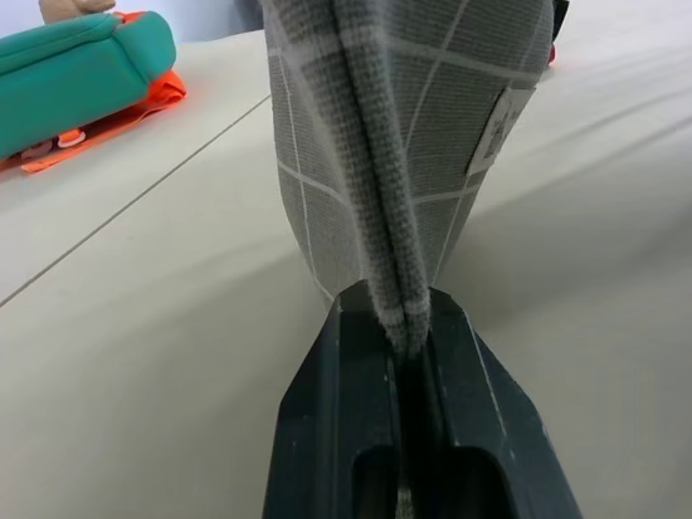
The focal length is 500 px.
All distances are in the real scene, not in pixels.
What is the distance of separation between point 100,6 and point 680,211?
66.4 cm

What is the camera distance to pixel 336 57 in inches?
2.39

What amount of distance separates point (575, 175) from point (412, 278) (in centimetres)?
18.8

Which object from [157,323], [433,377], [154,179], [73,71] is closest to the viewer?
[433,377]

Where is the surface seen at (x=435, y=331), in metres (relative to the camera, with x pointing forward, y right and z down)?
(0.068, 0.012, 0.010)

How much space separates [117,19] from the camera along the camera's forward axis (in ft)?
1.546

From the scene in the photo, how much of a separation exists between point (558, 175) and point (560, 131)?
4.7cm

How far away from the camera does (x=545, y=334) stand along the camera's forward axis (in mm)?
150

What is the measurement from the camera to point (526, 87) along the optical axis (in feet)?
0.436

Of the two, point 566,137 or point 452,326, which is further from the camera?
point 566,137

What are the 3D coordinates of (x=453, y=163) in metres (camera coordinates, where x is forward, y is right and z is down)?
(0.127, 0.027, -0.024)

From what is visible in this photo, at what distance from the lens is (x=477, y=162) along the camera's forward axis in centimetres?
13.8

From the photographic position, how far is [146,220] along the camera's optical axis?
0.307 m

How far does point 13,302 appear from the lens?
27.0 cm

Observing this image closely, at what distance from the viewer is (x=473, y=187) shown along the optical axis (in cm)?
15.2

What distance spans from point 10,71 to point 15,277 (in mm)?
260

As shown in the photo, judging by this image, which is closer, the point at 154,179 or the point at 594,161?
the point at 594,161

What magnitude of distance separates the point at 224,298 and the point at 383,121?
0.168m

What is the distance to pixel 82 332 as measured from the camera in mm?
225

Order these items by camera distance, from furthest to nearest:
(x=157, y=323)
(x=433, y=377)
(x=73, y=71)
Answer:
(x=73, y=71), (x=157, y=323), (x=433, y=377)

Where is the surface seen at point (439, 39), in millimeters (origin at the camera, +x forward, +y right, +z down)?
(93, 17, -41)

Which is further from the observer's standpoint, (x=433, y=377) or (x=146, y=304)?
(x=146, y=304)

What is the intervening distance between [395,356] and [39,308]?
25.2cm
